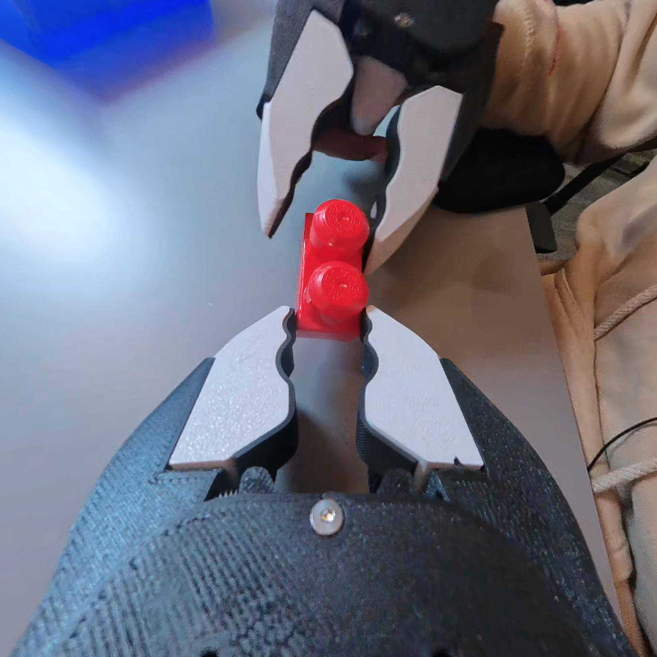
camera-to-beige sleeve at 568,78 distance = 23cm.
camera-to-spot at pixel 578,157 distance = 30cm.
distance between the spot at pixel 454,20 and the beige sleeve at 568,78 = 20cm.
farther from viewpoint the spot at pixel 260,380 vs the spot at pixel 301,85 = The spot at pixel 301,85.
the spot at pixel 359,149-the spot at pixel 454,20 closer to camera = The spot at pixel 454,20.
